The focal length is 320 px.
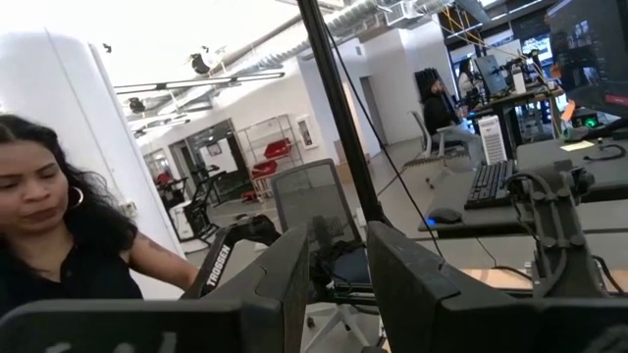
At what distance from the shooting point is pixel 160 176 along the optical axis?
17.407 ft

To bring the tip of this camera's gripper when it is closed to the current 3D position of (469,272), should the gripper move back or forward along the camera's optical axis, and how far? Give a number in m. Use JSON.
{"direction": "forward", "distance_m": 0.777}

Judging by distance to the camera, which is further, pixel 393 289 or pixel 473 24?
pixel 473 24

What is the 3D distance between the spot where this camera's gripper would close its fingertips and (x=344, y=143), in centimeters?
66.0

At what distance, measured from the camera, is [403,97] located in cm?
585.2

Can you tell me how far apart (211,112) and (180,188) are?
4.898 feet

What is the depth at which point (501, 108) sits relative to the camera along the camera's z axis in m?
3.362

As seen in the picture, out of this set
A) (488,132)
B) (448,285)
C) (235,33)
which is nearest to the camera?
(448,285)

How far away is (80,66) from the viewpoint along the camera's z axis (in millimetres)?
2457

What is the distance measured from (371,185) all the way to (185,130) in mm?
5553

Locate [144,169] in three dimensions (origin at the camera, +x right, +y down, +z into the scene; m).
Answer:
(-1.461, -0.092, 2.796)

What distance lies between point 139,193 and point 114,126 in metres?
0.591

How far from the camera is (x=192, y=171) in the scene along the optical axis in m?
5.564

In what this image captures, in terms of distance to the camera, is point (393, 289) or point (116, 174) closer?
point (393, 289)

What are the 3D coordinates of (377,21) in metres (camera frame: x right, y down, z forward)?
(1.116, -2.653, 5.304)

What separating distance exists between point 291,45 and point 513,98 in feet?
10.703

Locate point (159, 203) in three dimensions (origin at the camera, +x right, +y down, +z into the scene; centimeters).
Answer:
(-135.4, 21.5, 284.6)

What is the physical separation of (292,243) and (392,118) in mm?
6237

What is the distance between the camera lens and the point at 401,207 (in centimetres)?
369.8

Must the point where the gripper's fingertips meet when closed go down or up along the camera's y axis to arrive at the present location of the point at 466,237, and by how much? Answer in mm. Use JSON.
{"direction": "down", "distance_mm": 176}

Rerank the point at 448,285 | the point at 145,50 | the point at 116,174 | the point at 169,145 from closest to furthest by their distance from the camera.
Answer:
the point at 448,285 → the point at 116,174 → the point at 145,50 → the point at 169,145

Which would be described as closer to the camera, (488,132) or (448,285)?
(448,285)

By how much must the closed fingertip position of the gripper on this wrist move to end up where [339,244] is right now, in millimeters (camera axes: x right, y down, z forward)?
(180, 419, 2031)

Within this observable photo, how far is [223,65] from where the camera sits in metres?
5.277

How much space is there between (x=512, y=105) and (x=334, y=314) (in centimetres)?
288.7

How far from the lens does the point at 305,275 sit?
84 mm

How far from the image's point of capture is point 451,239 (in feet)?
3.648
